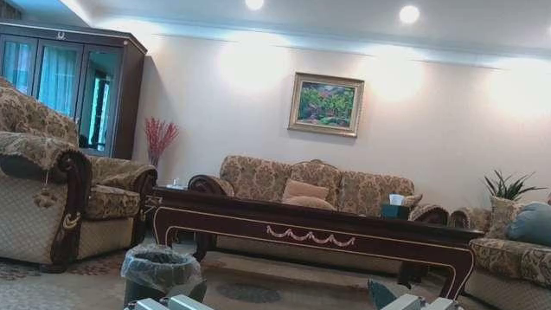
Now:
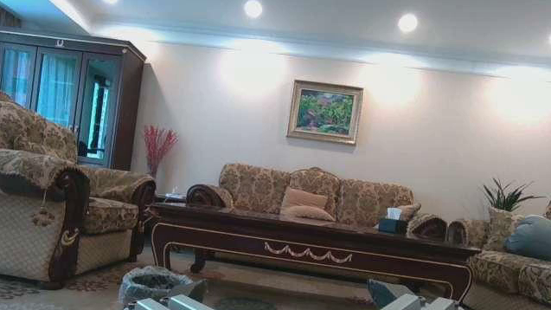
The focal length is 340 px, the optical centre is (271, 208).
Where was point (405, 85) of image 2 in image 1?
[406, 77]
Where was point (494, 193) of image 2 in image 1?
[495, 185]
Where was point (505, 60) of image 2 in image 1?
[506, 52]
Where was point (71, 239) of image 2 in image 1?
[73, 223]
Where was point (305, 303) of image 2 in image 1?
[307, 289]
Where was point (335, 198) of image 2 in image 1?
[336, 190]
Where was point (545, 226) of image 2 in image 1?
[547, 212]
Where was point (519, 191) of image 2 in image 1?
[520, 183]
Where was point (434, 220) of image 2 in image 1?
[436, 210]
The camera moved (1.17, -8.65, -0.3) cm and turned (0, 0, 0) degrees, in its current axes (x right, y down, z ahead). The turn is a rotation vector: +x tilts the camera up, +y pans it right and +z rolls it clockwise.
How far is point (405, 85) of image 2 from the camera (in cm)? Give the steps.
Same point in image 1: (406, 77)
Lens distortion: small
Without the rotation = (406, 77) rotated by (0, 0, 0) degrees = (406, 77)
Parallax in y = 77 - 85 = -8 px, too small to triangulate
Depth: about 380.6 cm
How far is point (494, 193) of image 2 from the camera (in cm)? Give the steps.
Same point in image 1: (495, 185)
Lens distortion: small
Without the rotation = (495, 185) rotated by (0, 0, 0) degrees = (495, 185)
Parallax in y = 185 - 193 = -8 px, too small to triangulate
Depth: about 368.2 cm
